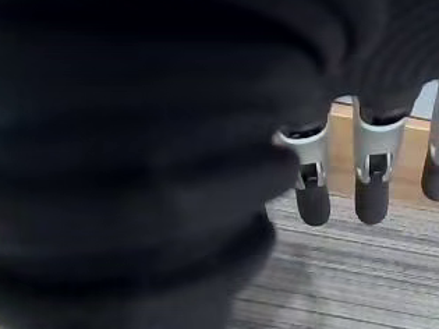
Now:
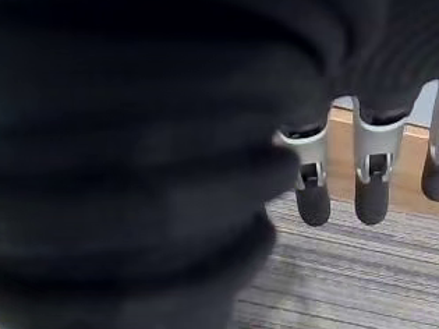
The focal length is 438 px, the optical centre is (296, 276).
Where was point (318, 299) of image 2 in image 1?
[325, 296]
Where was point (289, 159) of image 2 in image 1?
on the gripper
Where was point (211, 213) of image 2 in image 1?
on the gripper
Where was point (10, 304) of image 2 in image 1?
on the gripper
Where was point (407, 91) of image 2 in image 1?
on the gripper
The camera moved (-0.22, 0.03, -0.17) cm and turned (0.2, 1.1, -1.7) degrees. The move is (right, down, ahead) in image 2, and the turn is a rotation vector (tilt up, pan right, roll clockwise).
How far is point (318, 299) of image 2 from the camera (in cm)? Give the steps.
In image 1: (325, 296)
Lens distortion: small
Without the rotation = (325, 296) rotated by (-0.2, -1.1, 1.7) degrees = (316, 298)
Parallax in x = 316 − 318 = -2 px, too small to triangulate
Depth ≈ 59.4 cm
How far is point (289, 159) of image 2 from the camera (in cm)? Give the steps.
In image 1: it moves with the camera, so can't triangulate
Depth ≈ 7.5 cm
